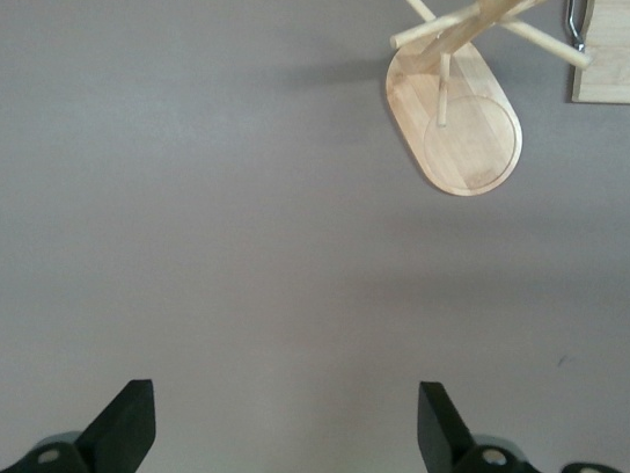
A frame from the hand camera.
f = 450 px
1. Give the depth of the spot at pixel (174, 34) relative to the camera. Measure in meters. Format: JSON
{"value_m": 0.575}
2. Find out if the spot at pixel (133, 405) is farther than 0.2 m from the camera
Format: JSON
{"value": false}
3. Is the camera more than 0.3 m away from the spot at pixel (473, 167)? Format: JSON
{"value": true}
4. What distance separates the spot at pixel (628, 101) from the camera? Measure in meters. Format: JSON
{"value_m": 0.566}
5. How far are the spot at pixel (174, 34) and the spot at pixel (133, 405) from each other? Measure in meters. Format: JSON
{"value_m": 0.555}
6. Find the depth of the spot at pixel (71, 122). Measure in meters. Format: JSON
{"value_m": 0.596}
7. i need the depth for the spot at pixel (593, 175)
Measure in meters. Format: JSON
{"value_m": 0.597}
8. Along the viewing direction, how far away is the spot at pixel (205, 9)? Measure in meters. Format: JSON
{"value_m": 0.570}
